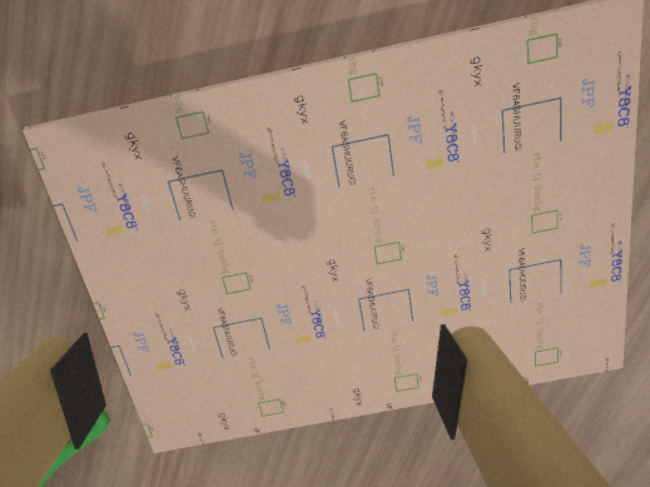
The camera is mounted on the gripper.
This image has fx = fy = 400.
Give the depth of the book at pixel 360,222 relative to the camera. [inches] 6.0 in, roughly.
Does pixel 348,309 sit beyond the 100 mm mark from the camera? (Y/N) Y
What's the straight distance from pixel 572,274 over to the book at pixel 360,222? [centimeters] Just about 8.9 cm.
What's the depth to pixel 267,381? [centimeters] It's 17.0 cm away.
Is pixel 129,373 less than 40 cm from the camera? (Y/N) Y
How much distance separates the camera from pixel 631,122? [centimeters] Maybe 15.0 cm.
